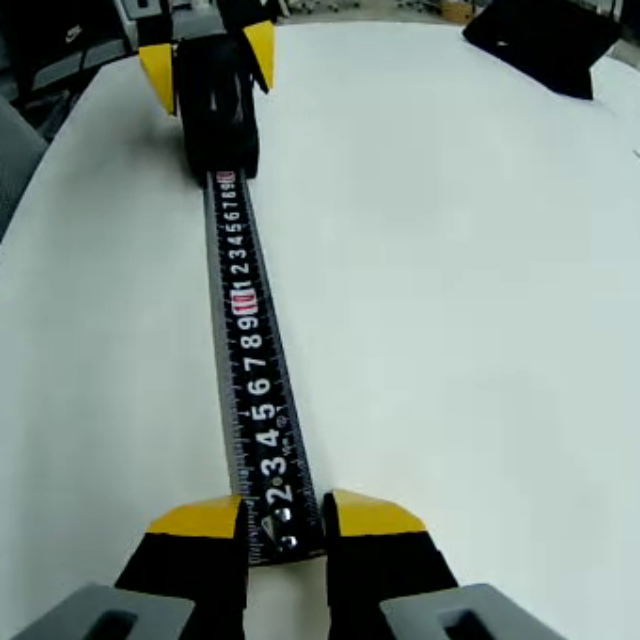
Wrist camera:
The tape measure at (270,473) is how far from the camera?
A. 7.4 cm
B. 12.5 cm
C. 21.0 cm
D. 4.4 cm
B.
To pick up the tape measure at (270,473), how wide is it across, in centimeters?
2.5 cm.
